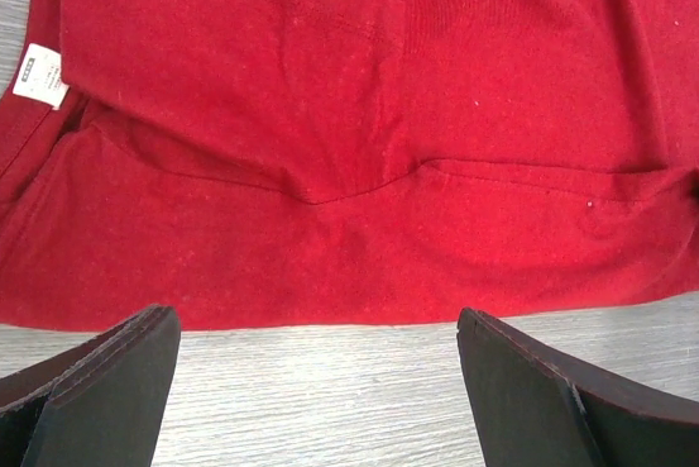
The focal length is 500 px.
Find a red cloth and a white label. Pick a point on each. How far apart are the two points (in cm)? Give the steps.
Red cloth: at (306, 136), depth: about 28.4 cm
White label: at (39, 81), depth: about 22.7 cm
Difference in the image plane: about 12.2 cm
Depth difference = 28.4 - 22.7 = 5.7 cm
Straight-line distance = sqrt(difference in the image plane^2 + depth difference^2) = sqrt(12.2^2 + 5.7^2) = 13.5 cm
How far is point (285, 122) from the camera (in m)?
0.278
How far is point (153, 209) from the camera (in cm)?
25.4
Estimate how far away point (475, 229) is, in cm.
33.9
